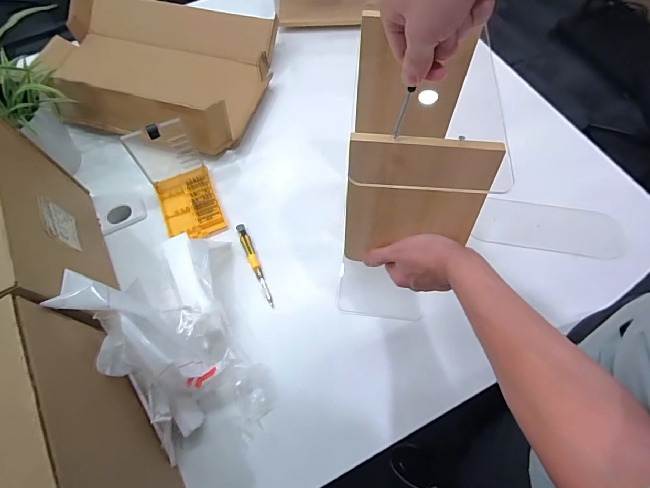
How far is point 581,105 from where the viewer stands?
1.823 metres

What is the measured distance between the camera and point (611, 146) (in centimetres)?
157.1

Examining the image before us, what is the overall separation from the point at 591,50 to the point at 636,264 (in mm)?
1750

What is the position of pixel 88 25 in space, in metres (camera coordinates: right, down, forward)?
(-0.610, -0.564, 0.993)

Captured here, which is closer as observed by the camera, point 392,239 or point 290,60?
point 392,239

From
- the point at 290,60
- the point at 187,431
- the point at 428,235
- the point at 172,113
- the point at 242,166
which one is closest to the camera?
the point at 428,235

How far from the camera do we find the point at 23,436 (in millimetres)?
477

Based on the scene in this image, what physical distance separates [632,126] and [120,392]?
7.078 ft

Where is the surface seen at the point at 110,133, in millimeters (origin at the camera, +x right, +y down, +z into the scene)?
(-475, -244, 851)

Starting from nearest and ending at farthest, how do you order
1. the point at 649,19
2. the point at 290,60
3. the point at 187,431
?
the point at 187,431, the point at 290,60, the point at 649,19

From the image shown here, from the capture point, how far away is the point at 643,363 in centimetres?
31.5

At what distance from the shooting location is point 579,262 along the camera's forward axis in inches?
27.83

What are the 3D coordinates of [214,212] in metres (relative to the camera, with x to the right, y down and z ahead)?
(-0.220, -0.063, 0.766)

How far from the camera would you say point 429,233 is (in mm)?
478

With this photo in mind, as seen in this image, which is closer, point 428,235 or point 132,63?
point 428,235

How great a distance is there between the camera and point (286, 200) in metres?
0.785

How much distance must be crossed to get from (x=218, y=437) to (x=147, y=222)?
17.01 inches

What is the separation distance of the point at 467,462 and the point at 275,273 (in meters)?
0.473

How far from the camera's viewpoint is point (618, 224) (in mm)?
718

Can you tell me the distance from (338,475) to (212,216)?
504 millimetres

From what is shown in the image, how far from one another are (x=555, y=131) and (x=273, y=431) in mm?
814

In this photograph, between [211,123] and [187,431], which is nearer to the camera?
[187,431]

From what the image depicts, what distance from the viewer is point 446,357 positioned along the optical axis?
2.114 ft
